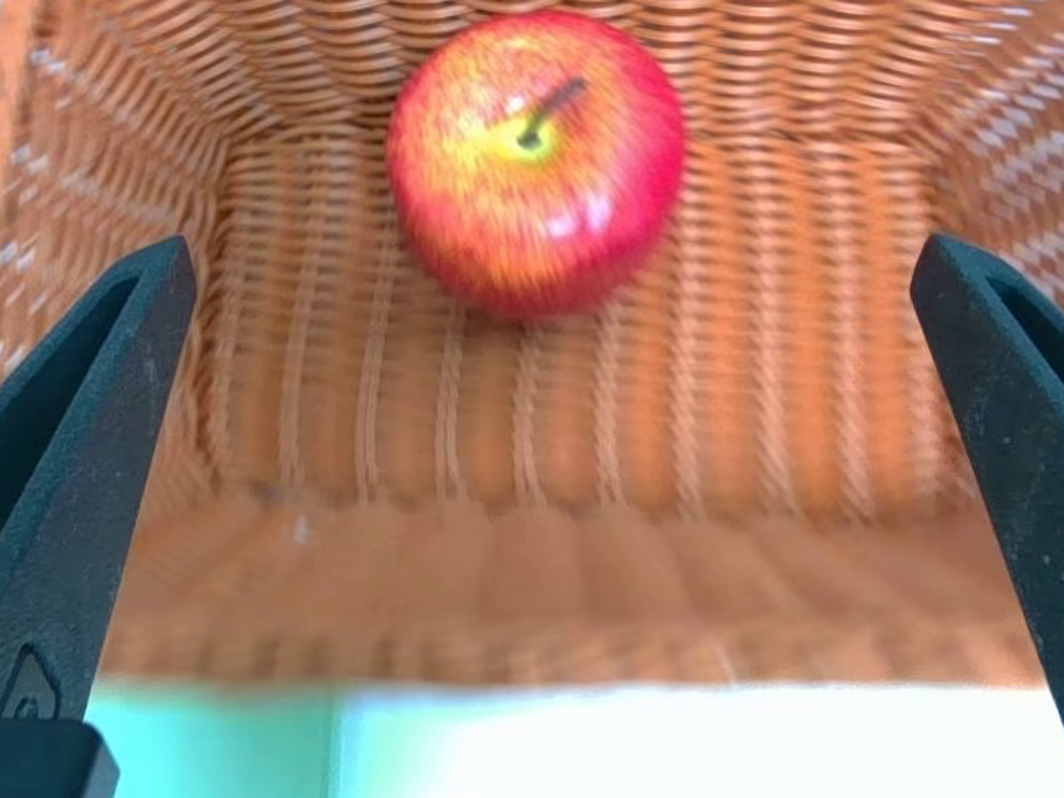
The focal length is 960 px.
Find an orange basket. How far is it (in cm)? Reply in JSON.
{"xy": [640, 491], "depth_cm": 27.9}
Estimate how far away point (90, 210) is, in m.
0.261
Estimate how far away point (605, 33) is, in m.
0.241
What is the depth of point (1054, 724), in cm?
26.5
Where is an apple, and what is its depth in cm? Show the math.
Pixel: (535, 129)
Endpoints: (514, 15), (564, 315)
Span in pixels = sqrt((564 - 514)**2 + (315 - 15)**2) = 304 px
True span ~ 7.7 cm
Depth = focal length * true span / span in pixels = 960 * 7.7 / 304 = 24.3 cm
